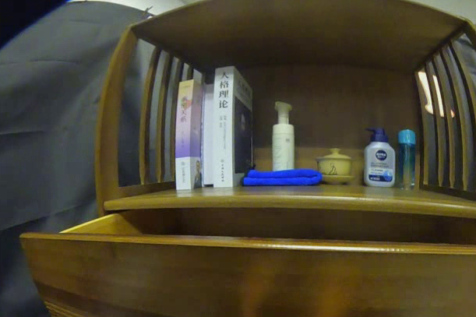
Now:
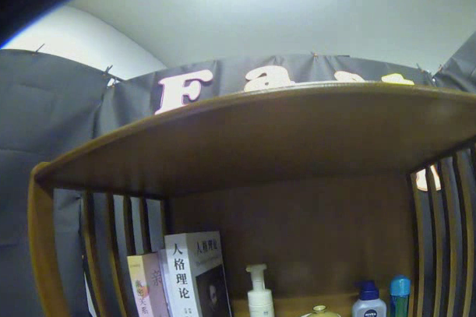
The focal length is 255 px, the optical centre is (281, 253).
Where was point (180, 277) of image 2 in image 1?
[222, 93]
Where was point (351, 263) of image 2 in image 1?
[364, 127]
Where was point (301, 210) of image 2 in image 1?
[324, 84]
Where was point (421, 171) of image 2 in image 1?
[422, 70]
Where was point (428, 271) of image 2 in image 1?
[431, 141]
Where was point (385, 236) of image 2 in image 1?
[394, 111]
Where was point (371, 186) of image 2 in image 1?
[383, 76]
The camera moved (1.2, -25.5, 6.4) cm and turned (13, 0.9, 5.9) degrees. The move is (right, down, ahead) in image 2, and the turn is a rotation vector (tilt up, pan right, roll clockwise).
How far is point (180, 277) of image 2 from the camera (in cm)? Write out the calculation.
Same point in image 1: (222, 93)
Lens distortion: too large to triangulate
Depth by eye ~ 34.5 cm
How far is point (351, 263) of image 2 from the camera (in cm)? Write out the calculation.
Same point in image 1: (364, 127)
Lens distortion: too large to triangulate
Depth by eye ~ 50.7 cm
